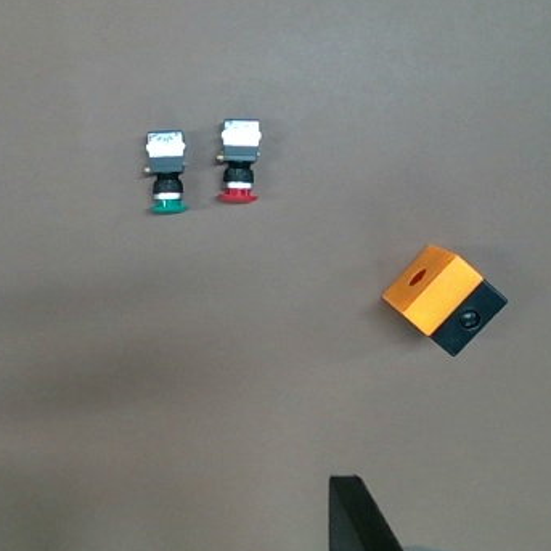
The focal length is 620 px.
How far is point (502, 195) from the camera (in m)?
0.614
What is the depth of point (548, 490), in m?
0.668
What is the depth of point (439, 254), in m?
0.590
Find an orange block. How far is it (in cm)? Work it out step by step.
Position in the image: (439, 280)
Endpoints: (405, 316), (460, 257)
Apparent size = sqrt((460 - 405)**2 + (316 - 257)**2) = 81 px
Actual size ~ 7.1 cm
Depth = focal length * actual size / apparent size = 620 * 7.1 / 81 = 54.3 cm
